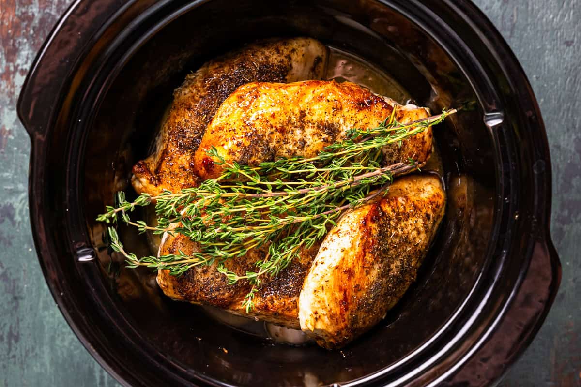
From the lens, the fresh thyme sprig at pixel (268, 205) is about 368 mm away.
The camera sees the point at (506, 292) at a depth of 371 mm.
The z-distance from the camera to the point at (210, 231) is 379 mm.
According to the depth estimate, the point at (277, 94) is 389 mm from the camera.
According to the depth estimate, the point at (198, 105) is 418 mm from the camera.
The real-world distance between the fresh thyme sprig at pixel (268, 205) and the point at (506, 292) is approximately 126 mm.
